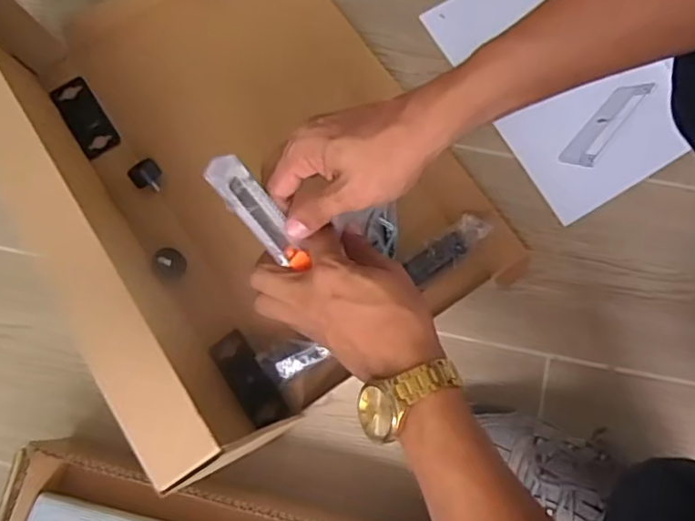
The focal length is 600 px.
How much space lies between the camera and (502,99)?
0.35 m

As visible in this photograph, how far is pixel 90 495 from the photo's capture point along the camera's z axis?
528 millimetres

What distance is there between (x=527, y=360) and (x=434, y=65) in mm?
330

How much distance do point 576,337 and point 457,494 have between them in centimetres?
30.4

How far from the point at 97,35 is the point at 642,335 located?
650 millimetres

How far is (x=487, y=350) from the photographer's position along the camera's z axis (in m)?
0.58

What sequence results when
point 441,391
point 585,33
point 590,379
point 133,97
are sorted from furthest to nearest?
point 133,97, point 590,379, point 441,391, point 585,33

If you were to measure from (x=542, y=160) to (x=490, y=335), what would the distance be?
7.67 inches

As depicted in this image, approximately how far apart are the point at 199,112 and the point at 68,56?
6.24 inches

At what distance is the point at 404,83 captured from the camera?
0.65 meters

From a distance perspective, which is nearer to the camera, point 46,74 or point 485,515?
point 485,515

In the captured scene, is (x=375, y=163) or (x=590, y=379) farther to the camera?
(x=590, y=379)

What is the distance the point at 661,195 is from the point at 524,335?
213 millimetres

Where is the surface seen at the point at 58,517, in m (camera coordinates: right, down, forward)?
(-0.240, 0.214, 0.504)

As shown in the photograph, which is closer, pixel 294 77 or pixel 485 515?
pixel 485 515

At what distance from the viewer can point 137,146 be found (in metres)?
0.64

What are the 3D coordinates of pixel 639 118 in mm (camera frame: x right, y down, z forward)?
(302, -146, 614)

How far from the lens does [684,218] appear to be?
2.023 feet

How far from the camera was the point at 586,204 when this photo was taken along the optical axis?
62.3cm

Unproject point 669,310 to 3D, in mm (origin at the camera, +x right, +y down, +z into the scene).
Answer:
(320, 49, 591)

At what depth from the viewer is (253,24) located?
65.8 cm

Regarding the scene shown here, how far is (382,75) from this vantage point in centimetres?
64.7

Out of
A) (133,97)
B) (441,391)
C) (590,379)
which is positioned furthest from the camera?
(133,97)
